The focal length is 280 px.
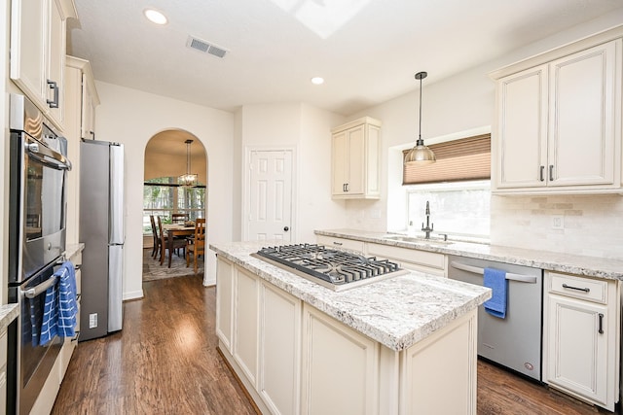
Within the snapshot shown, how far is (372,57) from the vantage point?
9.06ft

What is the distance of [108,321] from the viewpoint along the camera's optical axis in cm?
262

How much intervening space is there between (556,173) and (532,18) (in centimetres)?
121

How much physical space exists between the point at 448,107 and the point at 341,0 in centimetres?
176

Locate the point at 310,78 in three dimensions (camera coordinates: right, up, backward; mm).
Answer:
(-17, 1498, -3242)

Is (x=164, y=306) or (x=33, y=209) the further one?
(x=164, y=306)

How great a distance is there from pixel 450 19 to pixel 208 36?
2.00m

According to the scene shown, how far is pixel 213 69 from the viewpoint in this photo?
121 inches

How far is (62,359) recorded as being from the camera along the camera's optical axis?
184cm

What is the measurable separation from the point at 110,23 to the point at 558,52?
3487mm

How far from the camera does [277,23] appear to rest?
228 cm

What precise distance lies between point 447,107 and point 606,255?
1.94 m

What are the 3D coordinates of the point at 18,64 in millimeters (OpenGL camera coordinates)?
(-1159, 567, -1110)

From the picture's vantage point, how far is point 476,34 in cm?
235

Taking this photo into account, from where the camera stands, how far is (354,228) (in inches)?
171

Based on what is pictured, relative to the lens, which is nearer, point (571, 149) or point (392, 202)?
point (571, 149)

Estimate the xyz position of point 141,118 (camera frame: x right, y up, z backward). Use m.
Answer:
(-2.23, 1.18, -3.68)

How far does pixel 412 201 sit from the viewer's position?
154 inches

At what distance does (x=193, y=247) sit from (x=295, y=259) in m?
4.47

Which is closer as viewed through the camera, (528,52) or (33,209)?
(33,209)

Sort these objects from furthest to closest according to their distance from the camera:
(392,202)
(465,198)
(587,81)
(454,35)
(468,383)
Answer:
1. (392,202)
2. (465,198)
3. (454,35)
4. (587,81)
5. (468,383)

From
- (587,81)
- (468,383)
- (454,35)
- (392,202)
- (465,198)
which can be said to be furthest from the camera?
(392,202)

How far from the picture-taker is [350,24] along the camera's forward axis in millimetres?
2270
